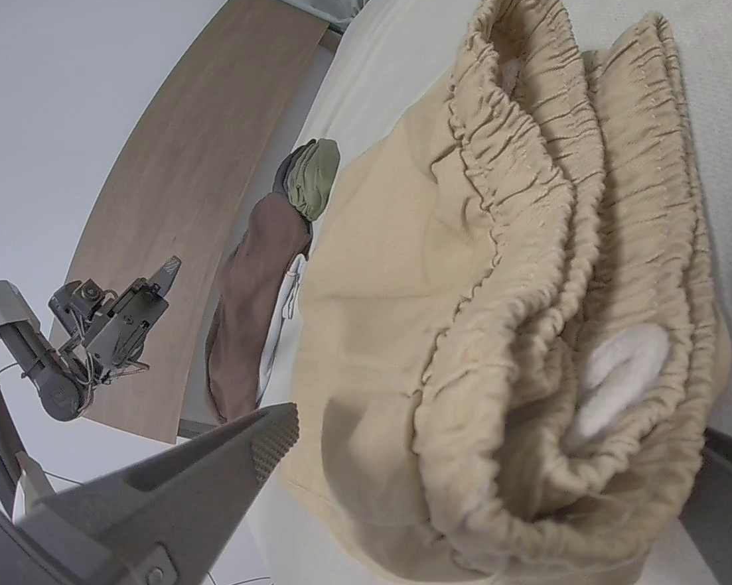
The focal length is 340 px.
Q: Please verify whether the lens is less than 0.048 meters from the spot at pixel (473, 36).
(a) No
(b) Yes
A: a
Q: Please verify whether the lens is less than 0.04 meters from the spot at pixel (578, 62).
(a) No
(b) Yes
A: a
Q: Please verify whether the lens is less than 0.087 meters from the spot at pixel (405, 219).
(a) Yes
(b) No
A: b
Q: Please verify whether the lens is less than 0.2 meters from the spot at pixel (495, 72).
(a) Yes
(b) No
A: a
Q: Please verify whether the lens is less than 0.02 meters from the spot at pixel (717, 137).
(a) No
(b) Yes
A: a
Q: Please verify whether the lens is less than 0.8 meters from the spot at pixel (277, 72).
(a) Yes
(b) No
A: b
